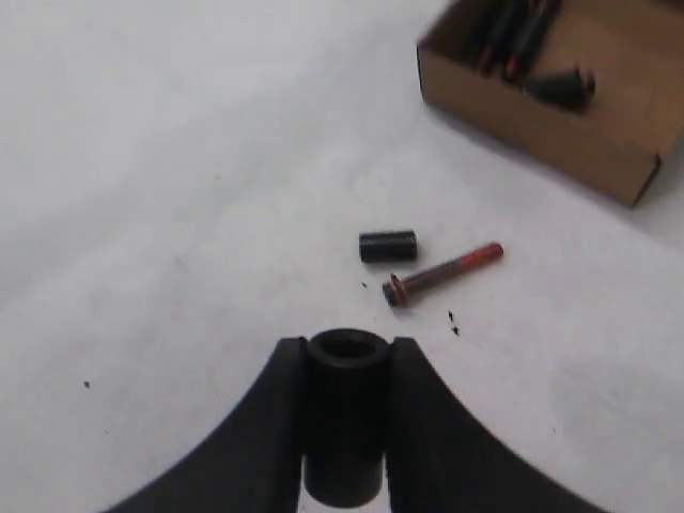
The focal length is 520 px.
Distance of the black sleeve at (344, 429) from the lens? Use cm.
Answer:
It's 10.9 cm away.
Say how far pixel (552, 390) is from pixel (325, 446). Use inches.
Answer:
Best guess: 8.2 in.
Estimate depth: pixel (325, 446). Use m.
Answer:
It's roughly 0.111 m from the lens.
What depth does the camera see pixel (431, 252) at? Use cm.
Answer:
Close to 32.2 cm.
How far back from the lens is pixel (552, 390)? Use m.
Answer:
Approximately 0.281 m.
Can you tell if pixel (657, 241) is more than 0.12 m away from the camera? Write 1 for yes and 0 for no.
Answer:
1
